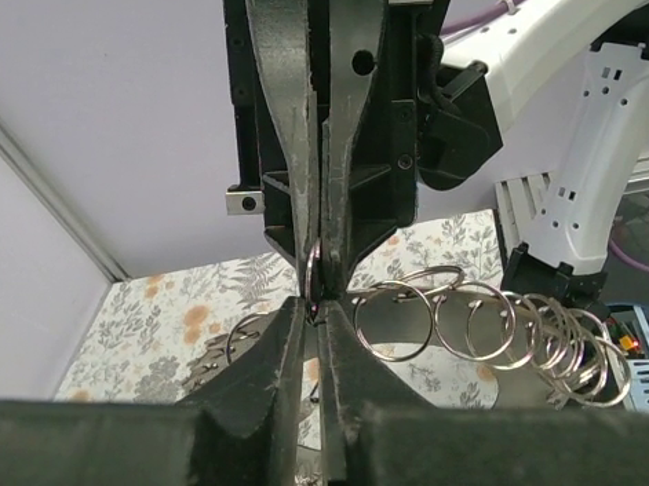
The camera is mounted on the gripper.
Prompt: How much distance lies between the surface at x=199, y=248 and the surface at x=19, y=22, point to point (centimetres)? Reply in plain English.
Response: Approximately 45.7 centimetres.

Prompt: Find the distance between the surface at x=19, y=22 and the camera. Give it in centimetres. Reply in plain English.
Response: The camera is 73.3 centimetres from the surface at x=19, y=22.

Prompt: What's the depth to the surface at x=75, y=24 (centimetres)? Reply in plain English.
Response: About 72.8 centimetres.

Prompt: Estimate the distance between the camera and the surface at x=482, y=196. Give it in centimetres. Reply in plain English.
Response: Roughly 85.0 centimetres from the viewpoint.

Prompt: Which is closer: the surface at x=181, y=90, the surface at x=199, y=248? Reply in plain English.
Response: Looks like the surface at x=181, y=90.

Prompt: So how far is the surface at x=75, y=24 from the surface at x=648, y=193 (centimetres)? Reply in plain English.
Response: It comes to 82.7 centimetres.

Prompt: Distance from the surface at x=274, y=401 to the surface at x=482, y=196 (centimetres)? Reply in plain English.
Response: Around 82.0 centimetres.

